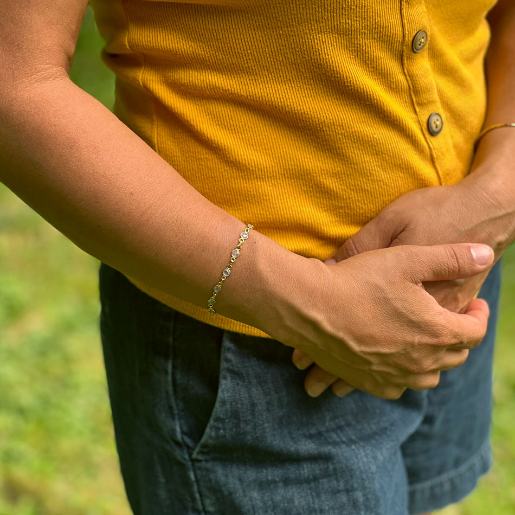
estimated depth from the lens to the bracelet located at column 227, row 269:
58.6 cm
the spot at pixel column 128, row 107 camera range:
65.0 cm
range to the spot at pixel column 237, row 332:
63.8 cm
